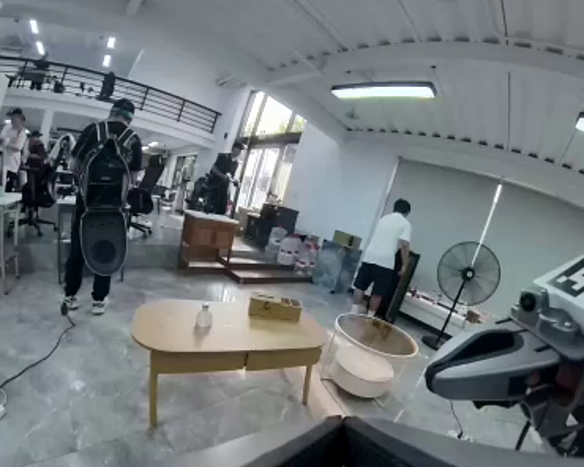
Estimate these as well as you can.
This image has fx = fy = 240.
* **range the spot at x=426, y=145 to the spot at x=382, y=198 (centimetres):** 120.4
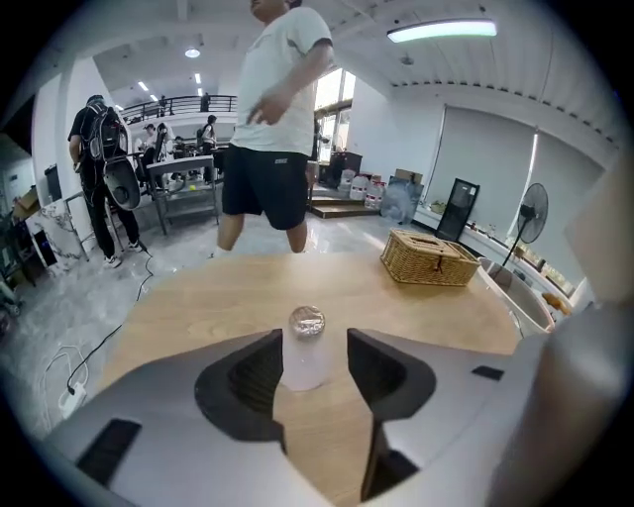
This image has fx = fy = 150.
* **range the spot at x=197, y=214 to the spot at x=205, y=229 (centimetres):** 47.0
